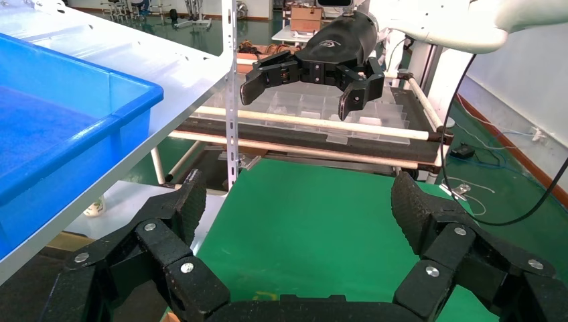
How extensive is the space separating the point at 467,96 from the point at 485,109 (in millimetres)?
423

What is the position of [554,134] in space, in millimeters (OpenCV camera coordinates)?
(2058, -229, 2200)

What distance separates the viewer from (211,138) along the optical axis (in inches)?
40.67

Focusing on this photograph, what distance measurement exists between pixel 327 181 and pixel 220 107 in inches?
21.59

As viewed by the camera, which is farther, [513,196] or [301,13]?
[301,13]

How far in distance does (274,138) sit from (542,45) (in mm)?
2759

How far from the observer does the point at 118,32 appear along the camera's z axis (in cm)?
62.1

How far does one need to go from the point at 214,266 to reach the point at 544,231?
88.35 inches

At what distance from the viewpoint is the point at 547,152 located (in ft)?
7.311

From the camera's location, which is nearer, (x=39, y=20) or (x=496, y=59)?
(x=39, y=20)

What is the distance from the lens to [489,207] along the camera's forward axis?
6.544 feet

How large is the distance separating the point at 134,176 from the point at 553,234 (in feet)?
8.856

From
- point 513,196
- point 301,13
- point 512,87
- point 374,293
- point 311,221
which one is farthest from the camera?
point 301,13

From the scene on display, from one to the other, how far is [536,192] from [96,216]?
2763 millimetres

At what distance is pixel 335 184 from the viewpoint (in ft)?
2.528

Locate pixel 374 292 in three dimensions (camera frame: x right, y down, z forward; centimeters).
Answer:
(16.1, 22.9, 52.1)

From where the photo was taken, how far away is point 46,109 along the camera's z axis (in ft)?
1.228

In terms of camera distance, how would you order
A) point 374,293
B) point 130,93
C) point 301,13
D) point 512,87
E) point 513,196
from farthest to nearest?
point 301,13, point 512,87, point 513,196, point 374,293, point 130,93

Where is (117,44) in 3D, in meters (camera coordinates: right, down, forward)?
(-0.361, -0.259, 0.624)

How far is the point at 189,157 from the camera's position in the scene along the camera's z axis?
5.180 feet

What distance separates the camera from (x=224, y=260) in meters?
0.557

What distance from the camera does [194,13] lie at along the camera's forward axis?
5238 millimetres
